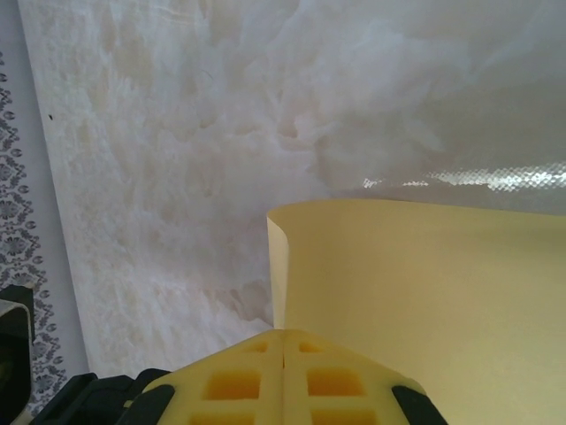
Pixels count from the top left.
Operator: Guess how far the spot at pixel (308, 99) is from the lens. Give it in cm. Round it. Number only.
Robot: 16
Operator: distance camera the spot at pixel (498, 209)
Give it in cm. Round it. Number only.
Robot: 11
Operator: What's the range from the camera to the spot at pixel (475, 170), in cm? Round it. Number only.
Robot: 11
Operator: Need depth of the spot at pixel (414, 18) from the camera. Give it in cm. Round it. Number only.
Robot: 12
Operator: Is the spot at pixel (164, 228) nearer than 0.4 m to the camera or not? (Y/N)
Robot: Y
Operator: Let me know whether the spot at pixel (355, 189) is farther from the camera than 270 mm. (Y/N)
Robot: N
